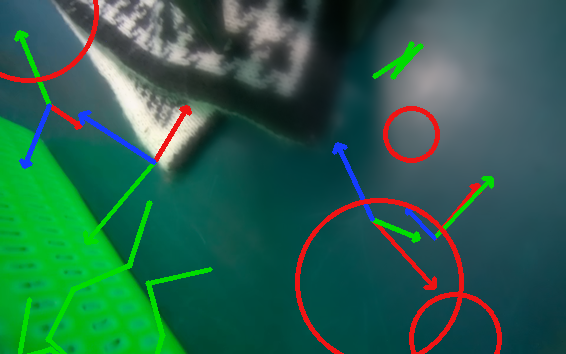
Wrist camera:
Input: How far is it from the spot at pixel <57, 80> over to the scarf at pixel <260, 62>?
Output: approximately 18.2cm
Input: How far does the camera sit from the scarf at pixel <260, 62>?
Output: approximately 9.0cm
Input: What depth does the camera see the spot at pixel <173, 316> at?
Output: approximately 9.1cm
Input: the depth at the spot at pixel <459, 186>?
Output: approximately 7.4cm
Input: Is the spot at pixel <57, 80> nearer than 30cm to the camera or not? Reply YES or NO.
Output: YES
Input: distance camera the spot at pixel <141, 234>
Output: approximately 10.5cm
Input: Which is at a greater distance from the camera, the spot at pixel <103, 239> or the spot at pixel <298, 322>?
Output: the spot at pixel <103, 239>
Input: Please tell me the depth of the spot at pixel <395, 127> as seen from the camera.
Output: approximately 8.4cm
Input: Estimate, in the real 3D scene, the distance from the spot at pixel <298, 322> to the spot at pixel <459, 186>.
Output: approximately 7.9cm
